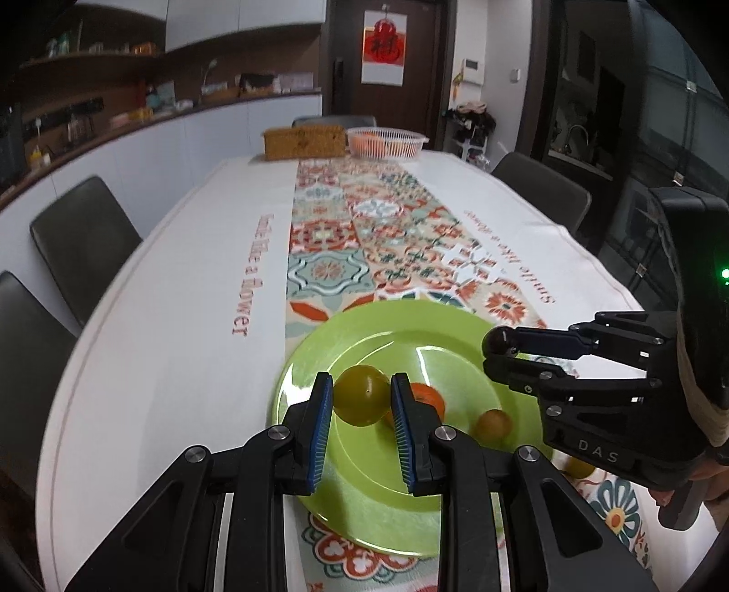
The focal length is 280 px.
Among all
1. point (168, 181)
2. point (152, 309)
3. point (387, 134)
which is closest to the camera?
point (152, 309)

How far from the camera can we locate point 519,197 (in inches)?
24.84

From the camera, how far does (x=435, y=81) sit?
1.648 metres

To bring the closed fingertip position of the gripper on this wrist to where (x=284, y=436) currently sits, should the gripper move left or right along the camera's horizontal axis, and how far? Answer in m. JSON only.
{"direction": "left", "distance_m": 0.023}

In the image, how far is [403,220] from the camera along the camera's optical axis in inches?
17.67

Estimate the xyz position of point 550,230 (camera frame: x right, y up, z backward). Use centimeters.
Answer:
(41.4, 17.3, -49.4)

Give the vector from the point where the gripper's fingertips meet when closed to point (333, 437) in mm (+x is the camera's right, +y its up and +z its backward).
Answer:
(-19, -54, -50)

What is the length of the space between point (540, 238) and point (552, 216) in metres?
0.178

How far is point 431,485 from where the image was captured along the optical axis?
0.063m

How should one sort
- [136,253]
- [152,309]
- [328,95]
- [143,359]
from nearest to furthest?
[143,359], [152,309], [136,253], [328,95]

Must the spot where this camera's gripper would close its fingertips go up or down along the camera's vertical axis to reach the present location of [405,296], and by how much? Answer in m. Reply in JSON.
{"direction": "up", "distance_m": 0.049}

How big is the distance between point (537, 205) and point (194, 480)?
80.9 cm

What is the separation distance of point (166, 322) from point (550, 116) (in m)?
2.140

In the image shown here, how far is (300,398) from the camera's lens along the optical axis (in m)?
0.193

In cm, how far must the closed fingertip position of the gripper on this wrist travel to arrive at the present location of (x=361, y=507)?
8.7

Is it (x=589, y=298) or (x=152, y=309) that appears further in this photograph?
(x=589, y=298)

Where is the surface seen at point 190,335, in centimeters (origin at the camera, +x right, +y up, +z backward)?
(-17.7, -2.7, -25.1)

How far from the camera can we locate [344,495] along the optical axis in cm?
14.6

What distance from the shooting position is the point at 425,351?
0.800 feet

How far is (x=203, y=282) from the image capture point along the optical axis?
0.314m

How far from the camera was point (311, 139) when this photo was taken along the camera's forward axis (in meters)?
0.727

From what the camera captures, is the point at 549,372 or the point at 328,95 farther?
the point at 328,95

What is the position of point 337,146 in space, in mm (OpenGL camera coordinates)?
(-73, 499, -755)

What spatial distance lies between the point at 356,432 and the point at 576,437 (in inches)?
5.75

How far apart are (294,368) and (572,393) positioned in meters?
0.185

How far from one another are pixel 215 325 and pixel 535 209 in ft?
2.398

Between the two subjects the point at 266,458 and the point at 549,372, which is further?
the point at 549,372
